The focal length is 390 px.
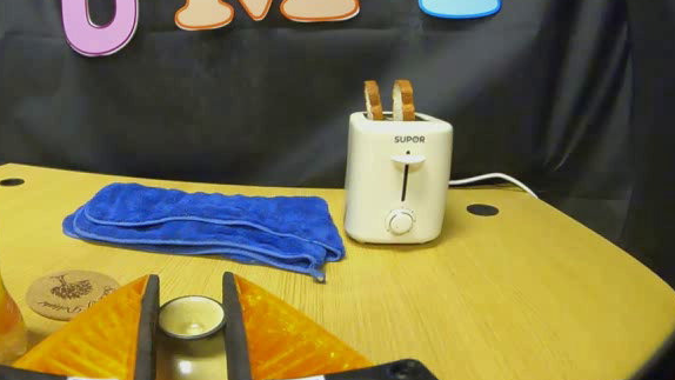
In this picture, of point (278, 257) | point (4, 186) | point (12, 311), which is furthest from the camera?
point (4, 186)

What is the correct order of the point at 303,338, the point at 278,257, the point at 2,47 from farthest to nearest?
the point at 2,47
the point at 278,257
the point at 303,338

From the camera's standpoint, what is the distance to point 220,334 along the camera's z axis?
0.121 m

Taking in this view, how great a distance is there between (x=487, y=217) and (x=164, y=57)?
0.714 metres

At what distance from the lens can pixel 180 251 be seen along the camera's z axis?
401mm

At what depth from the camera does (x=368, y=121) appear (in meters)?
0.464

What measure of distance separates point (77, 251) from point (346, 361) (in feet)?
1.313

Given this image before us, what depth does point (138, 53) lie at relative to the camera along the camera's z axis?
0.680 meters

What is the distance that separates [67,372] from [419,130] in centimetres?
41.5

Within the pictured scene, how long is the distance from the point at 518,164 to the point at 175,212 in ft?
2.098

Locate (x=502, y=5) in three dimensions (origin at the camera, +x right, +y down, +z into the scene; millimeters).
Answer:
(374, -376, 642)

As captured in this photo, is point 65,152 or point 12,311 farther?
point 65,152

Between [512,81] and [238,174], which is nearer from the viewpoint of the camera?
[512,81]

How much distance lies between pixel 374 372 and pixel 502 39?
0.751m

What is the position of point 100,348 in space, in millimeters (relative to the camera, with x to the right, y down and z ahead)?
(-59, 55, 84)

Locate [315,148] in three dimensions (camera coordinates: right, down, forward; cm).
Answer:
(-4.3, -9.3, 76.3)

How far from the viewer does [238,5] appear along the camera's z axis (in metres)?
0.664

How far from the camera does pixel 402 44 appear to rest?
69.2 centimetres

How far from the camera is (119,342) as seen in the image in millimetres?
90

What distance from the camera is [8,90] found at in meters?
0.669

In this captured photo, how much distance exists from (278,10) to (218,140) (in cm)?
33.2

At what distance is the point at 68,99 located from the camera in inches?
27.38

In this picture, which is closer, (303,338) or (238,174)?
(303,338)
